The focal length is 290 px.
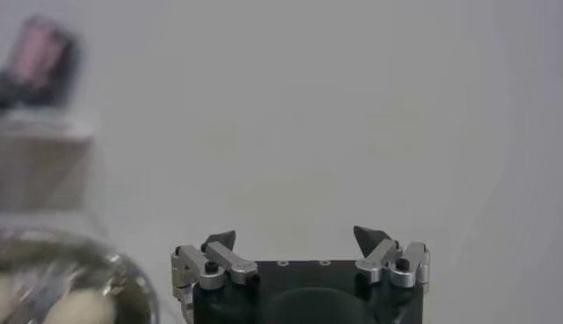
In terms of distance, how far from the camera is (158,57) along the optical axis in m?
0.70

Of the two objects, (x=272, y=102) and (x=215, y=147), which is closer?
(x=272, y=102)

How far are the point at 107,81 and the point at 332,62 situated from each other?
652mm

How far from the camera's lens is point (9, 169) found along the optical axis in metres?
1.03

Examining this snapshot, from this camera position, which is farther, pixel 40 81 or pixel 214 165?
pixel 40 81

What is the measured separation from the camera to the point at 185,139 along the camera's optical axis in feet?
2.10

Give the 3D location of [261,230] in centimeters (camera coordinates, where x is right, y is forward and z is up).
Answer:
(-4.0, 52.8, -11.4)

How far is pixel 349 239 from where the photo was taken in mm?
462

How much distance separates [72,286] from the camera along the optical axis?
0.40 m

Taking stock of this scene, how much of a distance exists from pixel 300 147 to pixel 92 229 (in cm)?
65.8

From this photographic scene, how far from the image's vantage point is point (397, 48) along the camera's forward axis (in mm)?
464

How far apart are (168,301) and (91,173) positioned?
0.44 m

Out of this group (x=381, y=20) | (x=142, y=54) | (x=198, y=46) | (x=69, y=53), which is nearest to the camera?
(x=381, y=20)

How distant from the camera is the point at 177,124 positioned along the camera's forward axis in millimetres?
655

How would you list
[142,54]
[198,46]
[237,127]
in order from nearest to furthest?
[237,127] < [198,46] < [142,54]

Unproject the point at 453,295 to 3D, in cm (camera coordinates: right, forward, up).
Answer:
(24.5, 41.5, -18.5)

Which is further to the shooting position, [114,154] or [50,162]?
[50,162]

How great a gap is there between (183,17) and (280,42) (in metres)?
0.29

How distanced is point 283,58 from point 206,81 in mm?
189

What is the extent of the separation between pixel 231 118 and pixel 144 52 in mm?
349

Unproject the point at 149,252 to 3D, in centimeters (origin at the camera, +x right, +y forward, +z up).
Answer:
(-31.3, 67.3, -19.8)

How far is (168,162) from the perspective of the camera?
0.66 m

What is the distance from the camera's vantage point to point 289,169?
0.51 m
